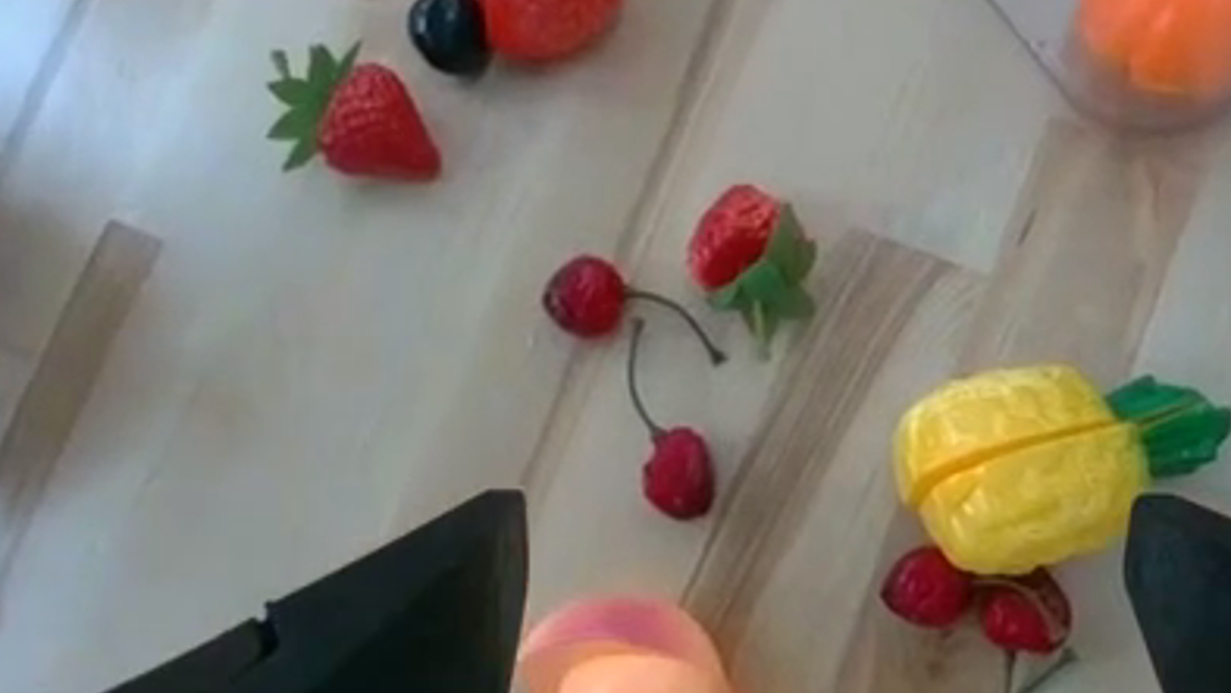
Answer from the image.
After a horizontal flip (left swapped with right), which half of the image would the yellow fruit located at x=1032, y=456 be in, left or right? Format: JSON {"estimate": "left"}
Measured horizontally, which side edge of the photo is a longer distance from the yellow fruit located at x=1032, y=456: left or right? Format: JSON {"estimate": "left"}
